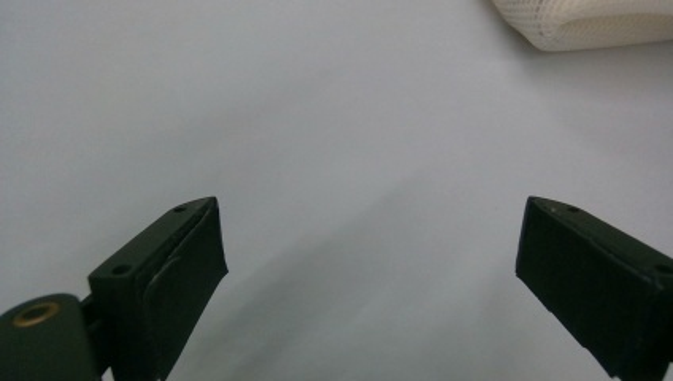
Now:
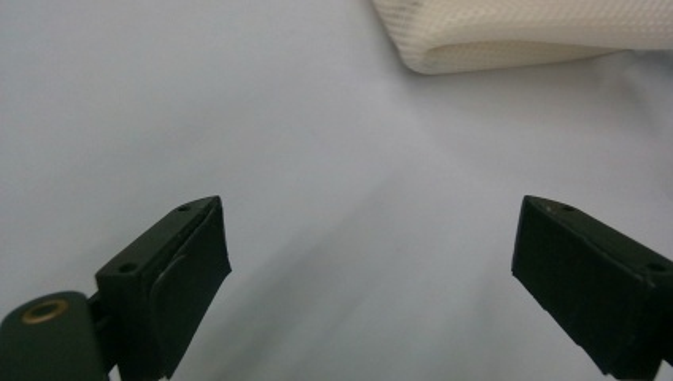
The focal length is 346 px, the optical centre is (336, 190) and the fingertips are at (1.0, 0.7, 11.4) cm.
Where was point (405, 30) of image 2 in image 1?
[539, 4]
